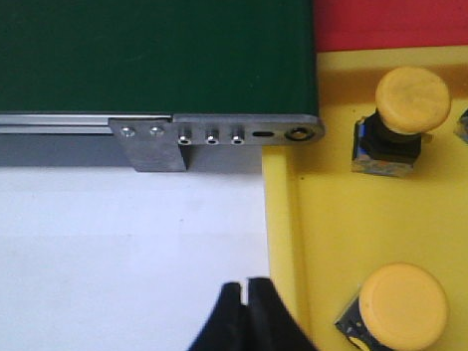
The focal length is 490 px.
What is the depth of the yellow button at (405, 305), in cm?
22.2
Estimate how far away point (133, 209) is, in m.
0.312
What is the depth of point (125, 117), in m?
0.257
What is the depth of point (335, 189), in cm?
31.5
